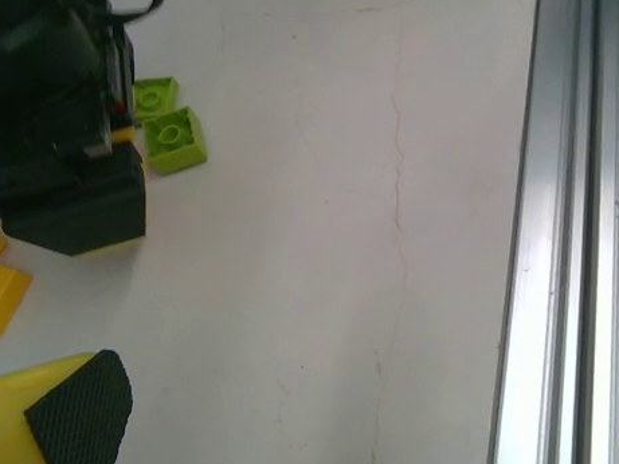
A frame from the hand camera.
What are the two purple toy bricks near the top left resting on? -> The two toy bricks are green, not purple, and they rest on a pale surface.
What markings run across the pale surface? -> Thin, irregular, reddish-brown lines that look like cracks run across it.
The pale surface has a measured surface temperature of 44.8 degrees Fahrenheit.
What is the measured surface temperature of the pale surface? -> 44.8 degrees Fahrenheit
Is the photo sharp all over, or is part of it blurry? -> Part of it is blurry, especially the dark object at the upper left.
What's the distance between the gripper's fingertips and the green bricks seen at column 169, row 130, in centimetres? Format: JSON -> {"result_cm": 28.3}
